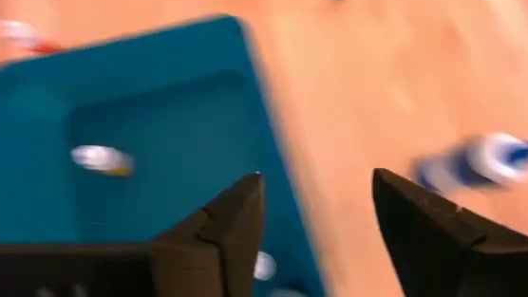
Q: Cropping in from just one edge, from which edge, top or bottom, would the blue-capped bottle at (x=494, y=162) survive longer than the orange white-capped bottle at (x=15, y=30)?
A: Top.
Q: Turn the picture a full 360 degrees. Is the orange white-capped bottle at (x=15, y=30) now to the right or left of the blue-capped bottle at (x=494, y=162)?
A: Left.
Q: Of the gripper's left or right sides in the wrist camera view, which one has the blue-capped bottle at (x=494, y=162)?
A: Right.
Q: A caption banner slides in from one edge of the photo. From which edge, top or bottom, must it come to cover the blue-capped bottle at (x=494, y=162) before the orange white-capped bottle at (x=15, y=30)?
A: Bottom.
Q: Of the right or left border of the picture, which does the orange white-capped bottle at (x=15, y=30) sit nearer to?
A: Left.
